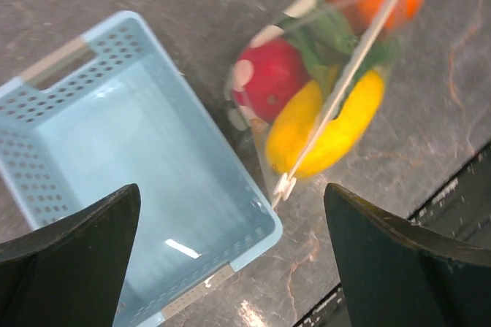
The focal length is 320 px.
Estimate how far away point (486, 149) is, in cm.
39.9
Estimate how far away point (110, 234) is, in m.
0.11
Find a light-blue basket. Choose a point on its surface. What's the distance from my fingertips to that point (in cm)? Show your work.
Where the fingertips would meet: pixel (232, 192), depth ≈ 14.9 cm
Light-blue basket: pixel (109, 130), depth ≈ 40.9 cm
Ahead = object depth − fingertip depth = 40.9 − 14.9 = 26.0 cm
Right of the fingertips ≈ -16.3 cm
Down from the fingertips ≈ -4.8 cm
Distance = √(ahead² + right² + down²) = √(26.0² + (-16.3)² + (-4.8)²) = 31.1 cm
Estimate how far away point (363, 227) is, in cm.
10.4
